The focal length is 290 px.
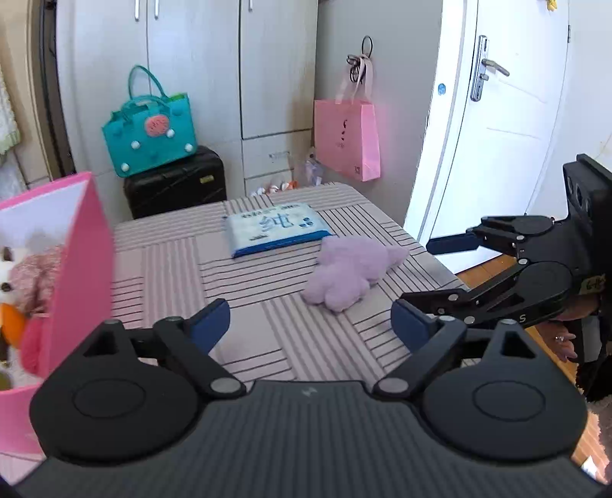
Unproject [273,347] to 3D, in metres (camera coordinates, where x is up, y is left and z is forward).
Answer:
(-0.098, 0.031, 0.239)

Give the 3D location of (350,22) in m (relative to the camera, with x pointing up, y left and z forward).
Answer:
(0.807, -0.159, 0.850)

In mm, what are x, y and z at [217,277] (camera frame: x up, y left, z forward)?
(-45, 100, 304)

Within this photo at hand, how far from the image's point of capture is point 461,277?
1.241 metres

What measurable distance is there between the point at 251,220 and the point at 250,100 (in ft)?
2.871

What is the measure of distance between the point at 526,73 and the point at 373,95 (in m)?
0.638

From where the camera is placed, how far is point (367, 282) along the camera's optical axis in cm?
27.9

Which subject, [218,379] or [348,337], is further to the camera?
[348,337]

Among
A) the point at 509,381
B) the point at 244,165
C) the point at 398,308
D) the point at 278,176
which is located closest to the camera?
the point at 509,381

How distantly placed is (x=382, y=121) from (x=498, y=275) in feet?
2.676

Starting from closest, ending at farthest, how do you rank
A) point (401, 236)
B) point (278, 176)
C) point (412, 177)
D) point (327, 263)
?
point (327, 263) → point (401, 236) → point (412, 177) → point (278, 176)

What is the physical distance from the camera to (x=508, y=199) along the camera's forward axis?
1080 mm

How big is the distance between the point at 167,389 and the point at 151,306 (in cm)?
24.9

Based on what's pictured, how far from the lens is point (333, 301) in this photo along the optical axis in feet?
0.858

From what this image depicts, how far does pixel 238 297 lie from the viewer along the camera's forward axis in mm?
283

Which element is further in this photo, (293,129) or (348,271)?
(293,129)

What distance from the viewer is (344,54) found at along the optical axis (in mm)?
946

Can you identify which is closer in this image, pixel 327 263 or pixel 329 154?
pixel 327 263

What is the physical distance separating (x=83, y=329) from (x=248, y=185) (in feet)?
3.833

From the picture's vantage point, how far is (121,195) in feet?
3.144

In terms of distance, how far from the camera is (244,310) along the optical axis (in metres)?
0.272

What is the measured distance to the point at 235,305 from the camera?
274 millimetres

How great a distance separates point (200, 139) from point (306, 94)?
1.652ft
